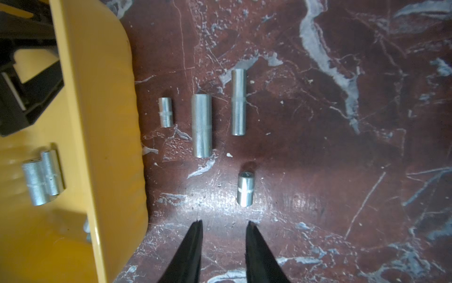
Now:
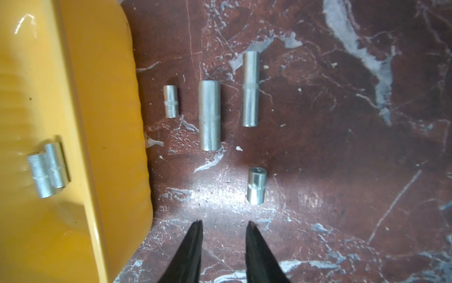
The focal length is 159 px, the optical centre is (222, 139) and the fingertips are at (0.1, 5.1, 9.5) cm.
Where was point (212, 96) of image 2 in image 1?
[204, 107]
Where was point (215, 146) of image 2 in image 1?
[207, 153]
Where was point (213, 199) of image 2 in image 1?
[206, 203]
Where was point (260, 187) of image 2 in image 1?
[249, 190]
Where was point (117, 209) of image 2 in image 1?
[115, 215]
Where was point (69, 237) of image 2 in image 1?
[61, 244]
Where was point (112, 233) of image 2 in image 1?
[110, 238]
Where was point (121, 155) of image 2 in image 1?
[119, 163]
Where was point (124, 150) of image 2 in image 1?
[122, 158]
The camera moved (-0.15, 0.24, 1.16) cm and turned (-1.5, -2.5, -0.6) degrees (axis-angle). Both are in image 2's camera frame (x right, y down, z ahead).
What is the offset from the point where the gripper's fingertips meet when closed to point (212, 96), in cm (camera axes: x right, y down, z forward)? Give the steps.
In image 1: (204, 107)
Lens distortion: small
Corrected for the turn = (204, 107) rotated by (1.5, 2.5, 0.6) degrees = (211, 103)
Disparity in y = 103 - 96 = 7 px, too small to triangulate
Estimated depth ≈ 11.4 cm
Right of the camera ≈ -0.7 cm
Down from the camera ≈ -2.9 cm
Offset = (right, down, depth) - fingertips = (-0.7, -2.9, 11.4) - (0.1, 5.1, 9.5) = (-0.8, -8.0, 1.9) cm
Would the fingertips close on that exact spot? no
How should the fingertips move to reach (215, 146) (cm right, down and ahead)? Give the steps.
In image 1: (207, 153)
Lens distortion: small
Corrected for the turn = (207, 153) rotated by (1.5, 2.5, 0.6) degrees = (214, 149)
Disparity in y = 149 - 146 = 3 px, too small to triangulate
Estimated depth ≈ 12.2 cm
Right of the camera = (x - centre x) * depth / focal length = (215 - 222) * 12.2 / 159 = -0.5 cm
Down from the camera = (y - centre y) * depth / focal length = (146 - 139) * 12.2 / 159 = 0.5 cm
Offset = (right, down, depth) - fingertips = (-0.5, 0.5, 12.2) - (0.1, 5.1, 9.5) = (-0.6, -4.6, 2.7) cm
Would the fingertips close on that exact spot? no
